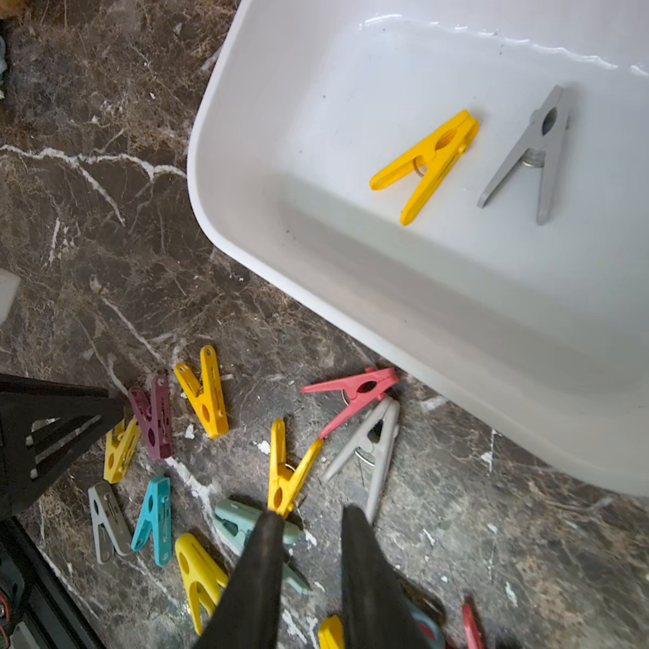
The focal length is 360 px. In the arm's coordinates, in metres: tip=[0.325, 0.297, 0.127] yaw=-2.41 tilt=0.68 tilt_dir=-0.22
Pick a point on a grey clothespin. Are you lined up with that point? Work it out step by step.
Grey clothespin: pixel (374, 451)
Spot straight below the gripper: (311, 529)
Gap right in the picture ≈ -0.010 m (as if seen from straight overhead; perspective puts the point's pixel right of the landing spot)
Gap up in the picture ≈ -0.006 m (as if seen from straight overhead; perspective puts the point's pixel above the landing spot)
Picture right, in the arm's axes = (cos(yaw), sin(yaw)) = (cos(-2.41), sin(-2.41)) = (-0.744, -0.668)
Picture up, in the arm's axes = (-sin(yaw), cos(yaw)) = (0.668, -0.744)
Move = gap right × picture right + gap up × picture up = -0.010 × (-0.744, -0.668) + (-0.006) × (0.668, -0.744) = (0.003, 0.011) m
New position = tip + move = (0.325, 0.297) + (0.003, 0.011) = (0.328, 0.308) m
Distance to move = √(0.003² + 0.011²) = 0.011 m
Lined up (within 0.02 m)? 0.011 < 0.02, so yes
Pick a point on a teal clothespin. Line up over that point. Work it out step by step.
Teal clothespin: pixel (154, 519)
Spot straight below the gripper: (311, 529)
Gap right in the picture ≈ -0.171 m
Gap up in the picture ≈ -0.069 m (as if seen from straight overhead; perspective puts the point's pixel above the landing spot)
Picture right, in the arm's axes = (cos(yaw), sin(yaw)) = (cos(-2.41), sin(-2.41)) = (-0.744, -0.668)
Picture up, in the arm's axes = (-sin(yaw), cos(yaw)) = (0.668, -0.744)
Move = gap right × picture right + gap up × picture up = -0.171 × (-0.744, -0.668) + (-0.069) × (0.668, -0.744) = (0.081, 0.166) m
New position = tip + move = (0.325, 0.297) + (0.081, 0.166) = (0.406, 0.463) m
Distance to move = √(0.081² + 0.166²) = 0.185 m
Lined up to begin with (within 0.02 m)? 0.185 ≥ 0.02, so no
